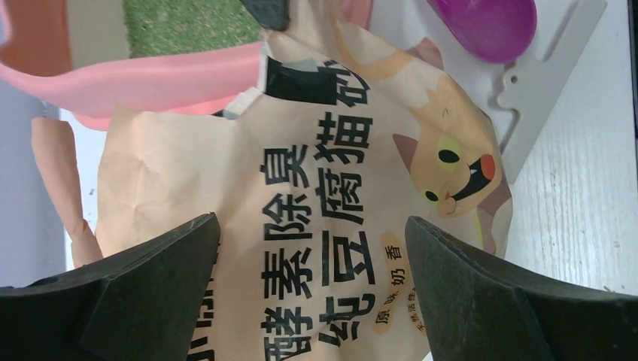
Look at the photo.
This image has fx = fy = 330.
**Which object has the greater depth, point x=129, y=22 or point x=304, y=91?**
point x=129, y=22

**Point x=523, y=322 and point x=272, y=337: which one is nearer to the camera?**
point x=523, y=322

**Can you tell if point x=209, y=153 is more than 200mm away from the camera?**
nope

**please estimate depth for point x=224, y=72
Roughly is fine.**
about 249mm

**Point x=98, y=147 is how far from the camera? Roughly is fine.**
about 473mm

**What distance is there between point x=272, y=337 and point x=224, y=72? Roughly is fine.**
about 194mm

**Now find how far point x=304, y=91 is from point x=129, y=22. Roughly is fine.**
about 402mm

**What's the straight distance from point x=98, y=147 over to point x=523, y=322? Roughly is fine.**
about 558mm

